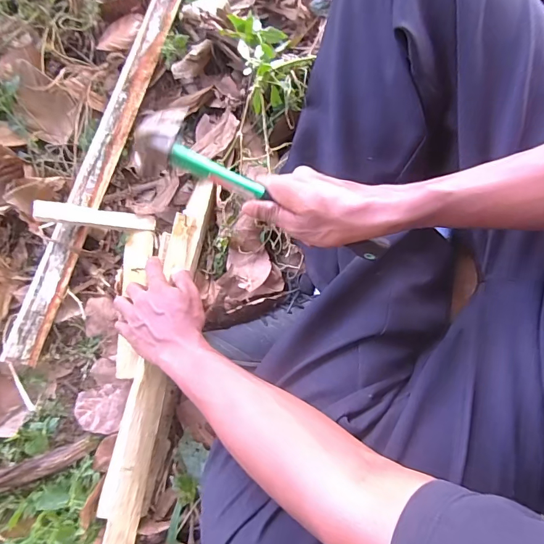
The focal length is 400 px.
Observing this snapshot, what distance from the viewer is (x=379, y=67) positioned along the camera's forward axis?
0.412 metres

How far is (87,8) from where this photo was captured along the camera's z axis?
59.0 cm

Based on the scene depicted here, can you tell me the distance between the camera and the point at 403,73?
0.400 meters

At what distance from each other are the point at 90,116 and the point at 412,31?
45.9 cm

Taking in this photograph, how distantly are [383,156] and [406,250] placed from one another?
0.109m

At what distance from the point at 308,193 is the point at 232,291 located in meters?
0.223

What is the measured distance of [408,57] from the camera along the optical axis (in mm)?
387

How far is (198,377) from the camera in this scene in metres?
0.372

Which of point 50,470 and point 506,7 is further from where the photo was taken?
point 50,470

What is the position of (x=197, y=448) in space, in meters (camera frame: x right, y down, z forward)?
(-0.091, 0.216, 0.484)

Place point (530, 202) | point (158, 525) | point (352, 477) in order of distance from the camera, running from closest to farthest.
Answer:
point (352, 477) < point (530, 202) < point (158, 525)

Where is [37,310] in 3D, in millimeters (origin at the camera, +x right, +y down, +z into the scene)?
(-307, 51, 519)

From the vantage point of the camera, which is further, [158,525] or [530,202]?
[158,525]

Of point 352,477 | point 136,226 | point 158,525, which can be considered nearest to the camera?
point 352,477

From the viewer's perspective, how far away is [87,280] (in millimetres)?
560

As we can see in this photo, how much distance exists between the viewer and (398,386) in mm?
385

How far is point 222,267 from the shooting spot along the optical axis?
55.4 cm

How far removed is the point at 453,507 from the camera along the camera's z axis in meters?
0.204

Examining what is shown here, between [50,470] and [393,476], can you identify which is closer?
[393,476]

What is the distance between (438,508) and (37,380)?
51.2cm

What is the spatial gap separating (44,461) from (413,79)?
0.612 metres

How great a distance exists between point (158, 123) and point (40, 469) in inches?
17.61

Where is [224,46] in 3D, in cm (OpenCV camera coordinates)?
(-6.7, -31.8, 55.9)
